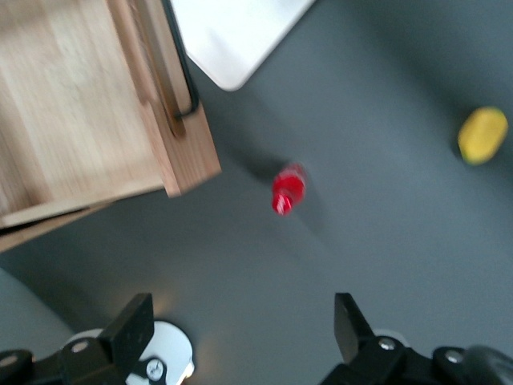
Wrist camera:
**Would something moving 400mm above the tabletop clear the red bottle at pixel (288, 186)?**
Yes.

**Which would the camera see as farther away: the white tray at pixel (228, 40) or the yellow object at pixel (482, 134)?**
The white tray is the farther one.

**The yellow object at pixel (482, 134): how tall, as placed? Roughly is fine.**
I'd say 45mm.

